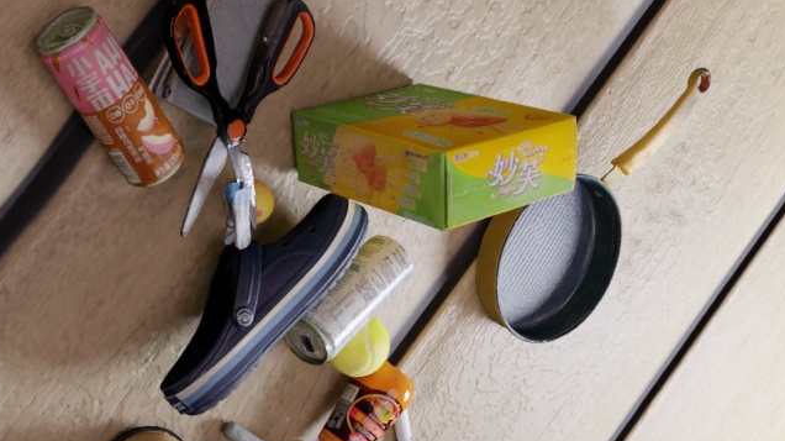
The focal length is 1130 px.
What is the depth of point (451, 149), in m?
0.976
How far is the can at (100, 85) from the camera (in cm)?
91.2
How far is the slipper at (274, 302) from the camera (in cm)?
103.1
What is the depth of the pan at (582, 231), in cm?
126.2
